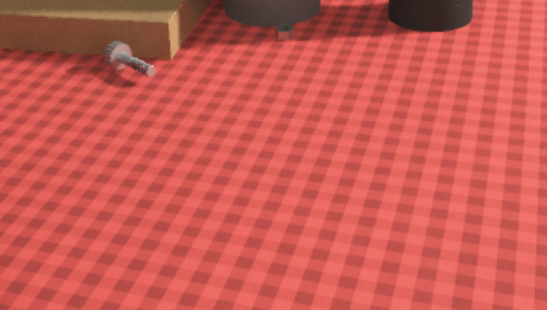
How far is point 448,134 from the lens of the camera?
52.8cm

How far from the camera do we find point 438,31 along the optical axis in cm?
65.3

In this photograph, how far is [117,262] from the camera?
1.395 feet

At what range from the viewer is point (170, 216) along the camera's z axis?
458 mm

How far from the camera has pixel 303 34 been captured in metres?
0.66

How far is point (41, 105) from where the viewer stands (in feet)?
1.85
